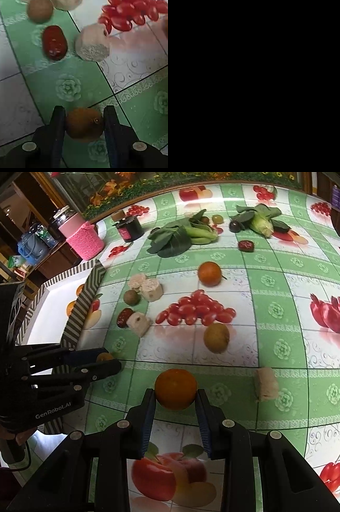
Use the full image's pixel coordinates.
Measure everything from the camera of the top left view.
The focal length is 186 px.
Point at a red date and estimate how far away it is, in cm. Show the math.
Position in the image: (54, 42)
Edge pixels: (42, 44), (67, 42)
Apparent span = sqrt((67 - 42)^2 + (44 - 42)^2) = 25 px
Physical span ≈ 1.9 cm
Distance from the camera = focal length * physical span / apparent span = 186 * 1.9 / 25 = 14.1 cm
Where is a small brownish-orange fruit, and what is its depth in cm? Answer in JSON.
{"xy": [84, 123], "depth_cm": 10.6}
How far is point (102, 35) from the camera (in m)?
0.132
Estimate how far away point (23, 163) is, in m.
0.065
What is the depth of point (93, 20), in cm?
16.5
